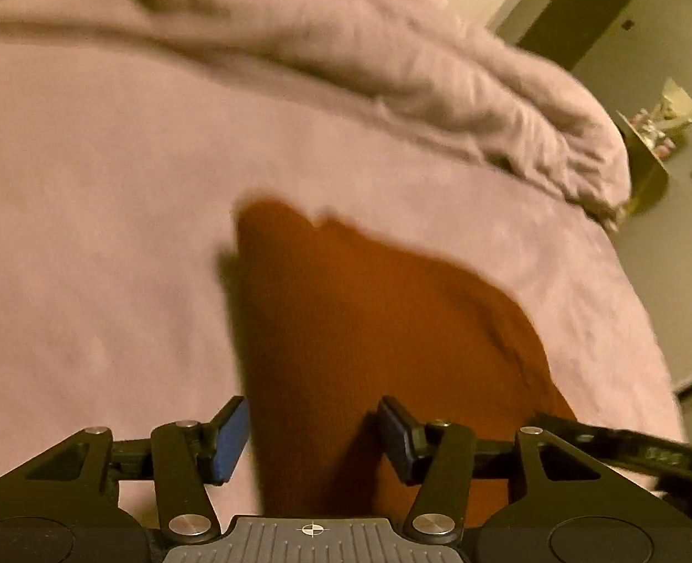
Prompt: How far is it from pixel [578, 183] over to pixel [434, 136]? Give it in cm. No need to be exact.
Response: 34 cm

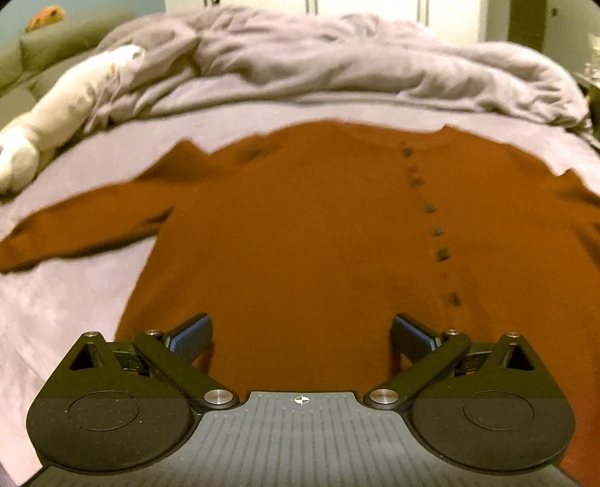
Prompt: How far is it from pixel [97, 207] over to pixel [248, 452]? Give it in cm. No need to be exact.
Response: 35 cm

